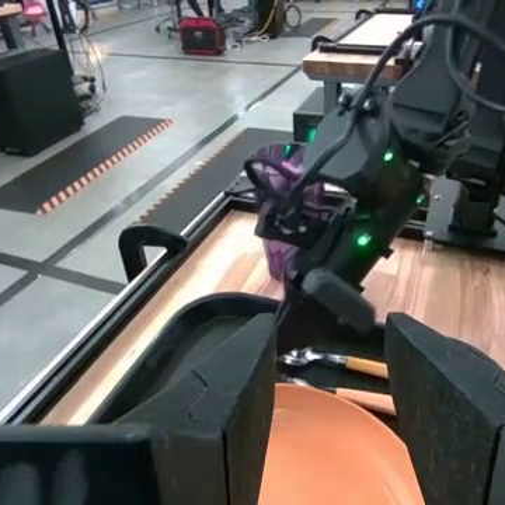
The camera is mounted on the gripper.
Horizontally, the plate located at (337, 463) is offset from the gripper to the right.
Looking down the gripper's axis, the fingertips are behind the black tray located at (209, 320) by 37 cm.
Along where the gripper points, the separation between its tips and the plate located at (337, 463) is 20 cm.
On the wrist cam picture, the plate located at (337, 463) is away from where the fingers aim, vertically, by 23 cm down.
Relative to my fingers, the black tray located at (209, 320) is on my left.
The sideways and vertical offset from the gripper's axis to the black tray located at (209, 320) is 11 cm left and 19 cm down.
